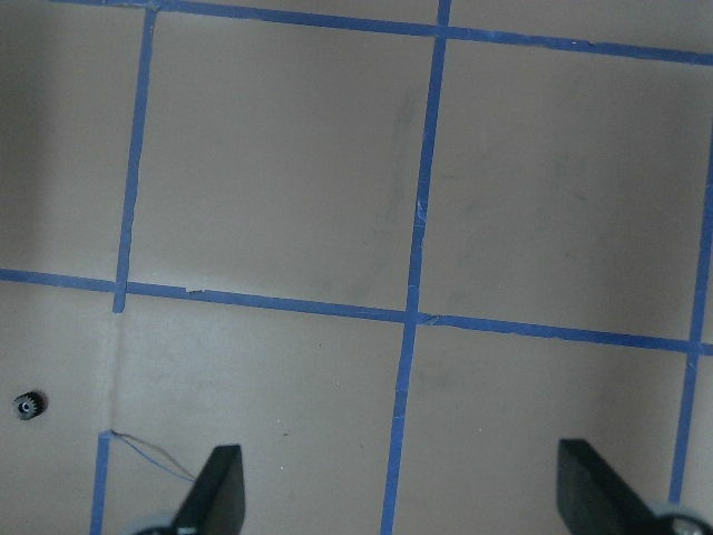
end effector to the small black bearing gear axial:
0.267m.
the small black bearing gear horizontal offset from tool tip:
Left by 0.293m.
